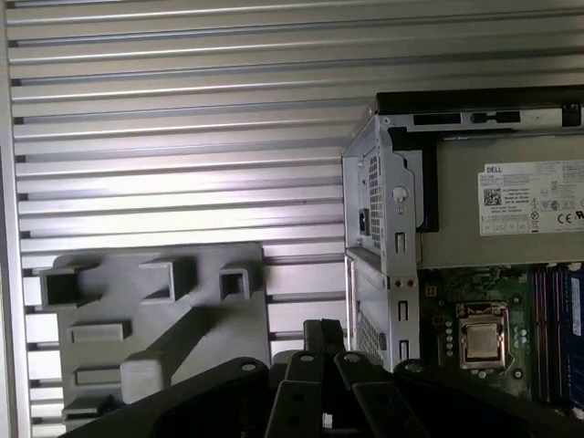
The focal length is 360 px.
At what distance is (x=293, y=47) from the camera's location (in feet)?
1.195

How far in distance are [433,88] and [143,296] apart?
36.3 cm

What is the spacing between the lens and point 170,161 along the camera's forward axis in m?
0.372

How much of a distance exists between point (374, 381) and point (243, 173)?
29.6 centimetres

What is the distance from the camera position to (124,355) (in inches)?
14.53

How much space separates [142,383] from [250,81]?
0.288m

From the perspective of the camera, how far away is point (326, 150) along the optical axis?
1.205 ft

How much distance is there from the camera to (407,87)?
0.363 meters

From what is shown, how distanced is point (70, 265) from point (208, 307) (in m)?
0.146

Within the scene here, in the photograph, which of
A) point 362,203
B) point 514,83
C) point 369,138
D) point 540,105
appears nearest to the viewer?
point 540,105

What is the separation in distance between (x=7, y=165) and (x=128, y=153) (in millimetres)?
131

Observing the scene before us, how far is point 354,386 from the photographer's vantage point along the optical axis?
9.4cm

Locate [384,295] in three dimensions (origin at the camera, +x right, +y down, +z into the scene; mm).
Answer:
(53, 41, 206)

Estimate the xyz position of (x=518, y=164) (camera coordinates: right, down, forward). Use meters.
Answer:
(0.135, -0.035, 0.213)

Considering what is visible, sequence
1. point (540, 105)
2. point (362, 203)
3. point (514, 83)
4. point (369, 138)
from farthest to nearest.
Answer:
point (514, 83) > point (362, 203) > point (369, 138) > point (540, 105)

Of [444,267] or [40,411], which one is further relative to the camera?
[40,411]

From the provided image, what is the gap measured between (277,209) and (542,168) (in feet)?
0.749

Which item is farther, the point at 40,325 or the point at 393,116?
the point at 40,325

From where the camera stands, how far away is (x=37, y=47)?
37.2 cm

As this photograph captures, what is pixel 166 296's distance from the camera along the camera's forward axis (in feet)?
1.119

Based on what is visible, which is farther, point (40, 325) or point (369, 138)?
point (40, 325)

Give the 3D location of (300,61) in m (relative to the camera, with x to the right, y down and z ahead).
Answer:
(0.008, -0.164, 0.365)

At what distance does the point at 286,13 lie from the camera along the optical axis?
0.363 m
